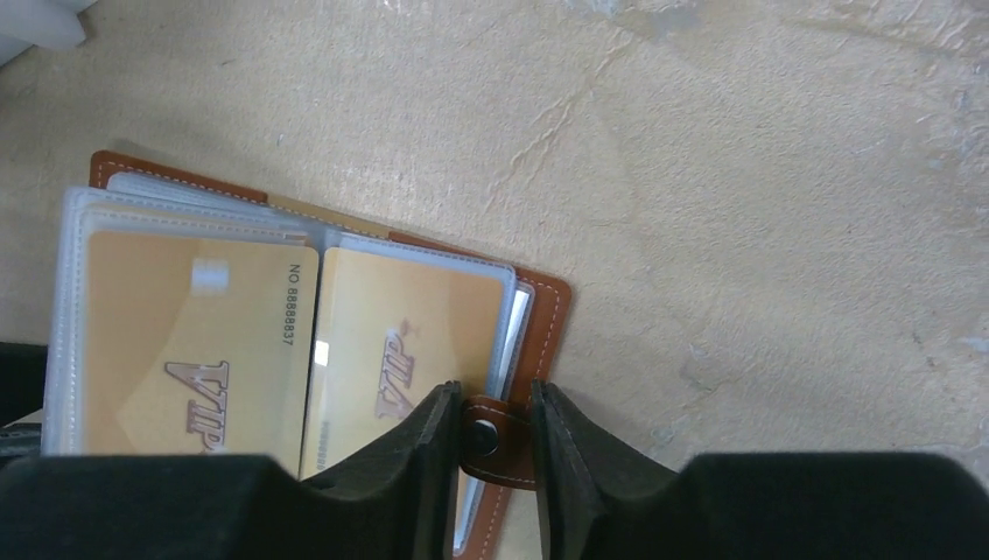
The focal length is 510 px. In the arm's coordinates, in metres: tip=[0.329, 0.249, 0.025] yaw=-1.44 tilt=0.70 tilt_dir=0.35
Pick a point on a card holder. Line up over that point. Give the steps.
Card holder: pixel (503, 467)
Where the gripper would land: (500, 372)
Offset right in the picture ≈ 0.003 m
Offset up in the picture ≈ -0.024 m
Picture right, in the arm's axes = (cos(yaw), sin(yaw)) = (cos(-1.44), sin(-1.44)) = (0.130, -0.991)
Picture up, in the arm's axes = (-sin(yaw), cos(yaw)) = (0.991, 0.130)
Move = offset right · picture right + offset up · picture up = 0.003 · (0.130, -0.991) + (-0.024) · (0.991, 0.130) = (-0.023, -0.006) m
New position = tip + move = (0.329, 0.249) + (-0.023, -0.006) = (0.306, 0.243) m
Length of the move = √((-0.023)² + (-0.006)²) = 0.024 m
Lined up already (within 0.02 m)? 0.024 ≥ 0.02, so no
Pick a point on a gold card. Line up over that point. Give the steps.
Gold card: pixel (201, 303)
Where the gripper would land: (500, 372)
Offset right in the picture ≈ -0.072 m
Offset up in the picture ≈ 0.025 m
Picture right, in the arm's axes = (cos(yaw), sin(yaw)) = (cos(-1.44), sin(-1.44)) = (0.130, -0.991)
Picture up, in the arm's axes = (-sin(yaw), cos(yaw)) = (0.991, 0.130)
Move = offset right · picture right + offset up · picture up = -0.072 · (0.130, -0.991) + 0.025 · (0.991, 0.130) = (0.015, 0.075) m
New position = tip + move = (0.329, 0.249) + (0.015, 0.075) = (0.344, 0.324) m
Length of the move = √(0.015² + 0.075²) = 0.076 m
Lined up already (within 0.02 m)? 0.076 ≥ 0.02, so no
